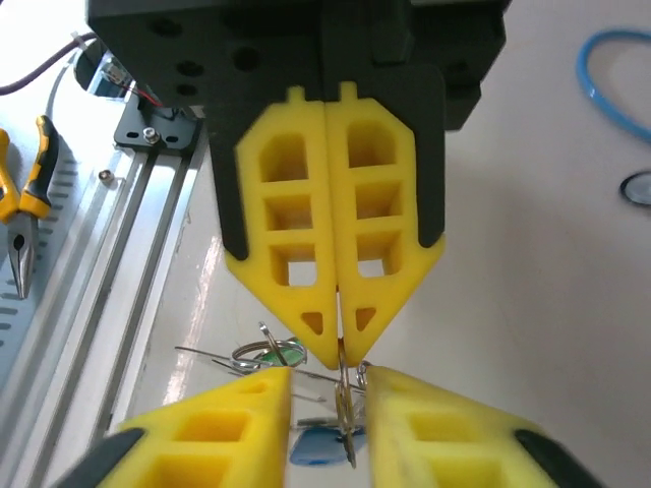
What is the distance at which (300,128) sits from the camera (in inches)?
3.42

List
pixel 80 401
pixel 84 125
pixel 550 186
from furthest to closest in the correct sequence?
pixel 84 125
pixel 550 186
pixel 80 401

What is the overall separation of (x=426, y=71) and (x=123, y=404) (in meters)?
0.278

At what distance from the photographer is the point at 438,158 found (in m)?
0.088

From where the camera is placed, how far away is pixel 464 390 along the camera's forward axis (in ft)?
0.883

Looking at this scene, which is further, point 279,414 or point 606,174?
point 606,174

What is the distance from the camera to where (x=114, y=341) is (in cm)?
28.2

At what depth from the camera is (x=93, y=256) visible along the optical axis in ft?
1.002

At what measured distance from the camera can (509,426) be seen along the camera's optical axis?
64 mm

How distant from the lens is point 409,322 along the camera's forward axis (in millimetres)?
287

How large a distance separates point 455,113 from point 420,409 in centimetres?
10.0

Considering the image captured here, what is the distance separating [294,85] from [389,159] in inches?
1.06

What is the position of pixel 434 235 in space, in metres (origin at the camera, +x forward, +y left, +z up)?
(0.090, -0.025, 0.002)

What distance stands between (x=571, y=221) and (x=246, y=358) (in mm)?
274

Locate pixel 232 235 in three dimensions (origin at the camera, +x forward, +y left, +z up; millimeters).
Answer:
(92, 21, 2)

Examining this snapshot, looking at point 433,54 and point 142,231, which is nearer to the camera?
point 433,54

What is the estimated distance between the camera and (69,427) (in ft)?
0.851

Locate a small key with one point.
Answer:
[316, 445]
